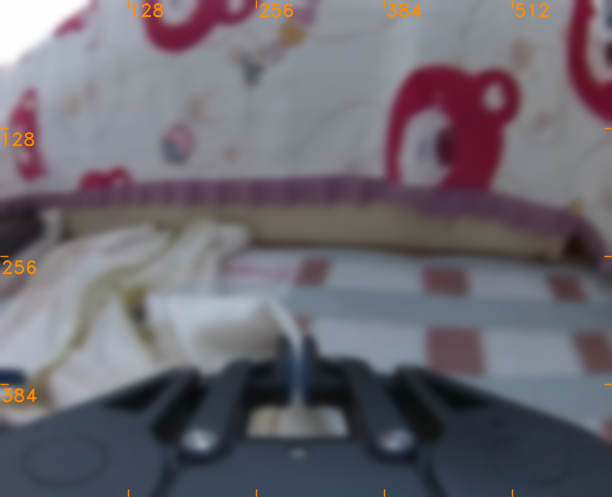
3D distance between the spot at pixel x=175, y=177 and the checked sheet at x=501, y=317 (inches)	21.5
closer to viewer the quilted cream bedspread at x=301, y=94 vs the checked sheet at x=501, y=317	checked sheet
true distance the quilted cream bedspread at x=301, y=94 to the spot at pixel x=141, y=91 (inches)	11.3
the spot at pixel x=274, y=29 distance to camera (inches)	15.2
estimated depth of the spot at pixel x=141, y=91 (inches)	18.6
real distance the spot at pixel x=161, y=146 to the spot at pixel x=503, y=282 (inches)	22.7
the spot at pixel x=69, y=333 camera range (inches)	13.2
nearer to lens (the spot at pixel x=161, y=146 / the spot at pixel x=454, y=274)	spot at pixel x=454, y=274
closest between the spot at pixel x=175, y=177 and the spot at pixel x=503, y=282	spot at pixel x=503, y=282
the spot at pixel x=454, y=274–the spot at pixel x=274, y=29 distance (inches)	16.5
